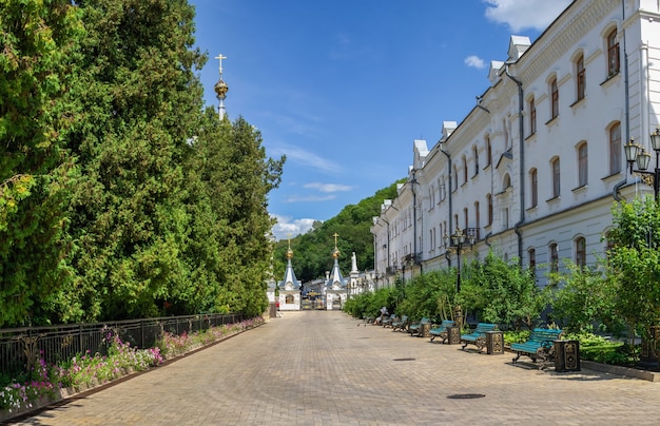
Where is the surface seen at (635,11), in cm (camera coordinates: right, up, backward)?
(881, 583, -1908)

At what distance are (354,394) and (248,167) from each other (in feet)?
88.5

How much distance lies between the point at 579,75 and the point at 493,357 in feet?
36.1

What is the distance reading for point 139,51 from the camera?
56.5 feet

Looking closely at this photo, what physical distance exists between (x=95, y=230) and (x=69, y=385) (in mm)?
3772

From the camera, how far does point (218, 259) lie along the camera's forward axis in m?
27.2

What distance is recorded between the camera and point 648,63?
62.1ft

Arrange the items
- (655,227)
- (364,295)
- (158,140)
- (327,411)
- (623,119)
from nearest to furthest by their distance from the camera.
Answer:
(327,411) → (655,227) → (158,140) → (623,119) → (364,295)

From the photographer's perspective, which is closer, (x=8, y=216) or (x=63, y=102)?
(x=8, y=216)

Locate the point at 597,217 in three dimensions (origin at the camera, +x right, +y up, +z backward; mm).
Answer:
(8638, -153, -21359)

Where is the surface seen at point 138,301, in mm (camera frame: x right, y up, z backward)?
(-4465, -2054, -15422)

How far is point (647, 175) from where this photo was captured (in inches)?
574

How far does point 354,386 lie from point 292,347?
11.9 m

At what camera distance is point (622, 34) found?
19844 millimetres

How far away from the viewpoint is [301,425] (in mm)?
8969

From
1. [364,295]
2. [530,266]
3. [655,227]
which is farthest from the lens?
[364,295]

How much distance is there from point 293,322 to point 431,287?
90.4 ft

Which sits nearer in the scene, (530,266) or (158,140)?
(158,140)

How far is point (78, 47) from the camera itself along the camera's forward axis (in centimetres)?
1421

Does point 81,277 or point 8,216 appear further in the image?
point 81,277

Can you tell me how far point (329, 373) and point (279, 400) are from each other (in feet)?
13.5

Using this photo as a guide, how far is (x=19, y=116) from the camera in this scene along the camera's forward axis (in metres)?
8.64

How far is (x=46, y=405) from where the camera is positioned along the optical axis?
10.9 metres
